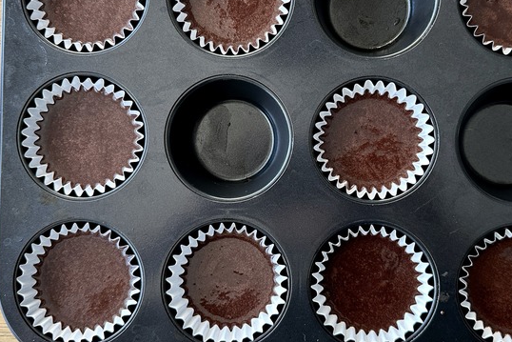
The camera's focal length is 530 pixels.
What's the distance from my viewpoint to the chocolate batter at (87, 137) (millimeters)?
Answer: 306 mm
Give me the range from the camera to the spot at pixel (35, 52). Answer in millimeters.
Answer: 289 mm
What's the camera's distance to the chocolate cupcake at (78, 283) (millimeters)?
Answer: 300 mm
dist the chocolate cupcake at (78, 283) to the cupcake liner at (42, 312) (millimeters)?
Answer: 24 mm
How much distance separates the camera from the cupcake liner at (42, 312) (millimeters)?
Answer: 294 mm
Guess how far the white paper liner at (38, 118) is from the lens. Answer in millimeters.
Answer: 297 mm
